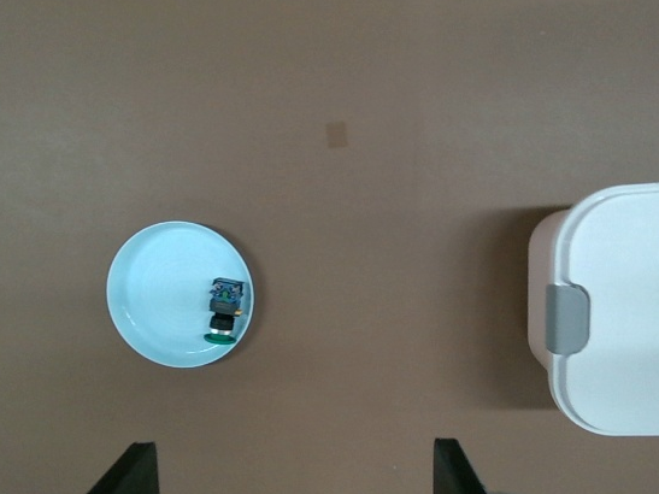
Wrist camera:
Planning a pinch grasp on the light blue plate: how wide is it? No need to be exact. 0.18 m
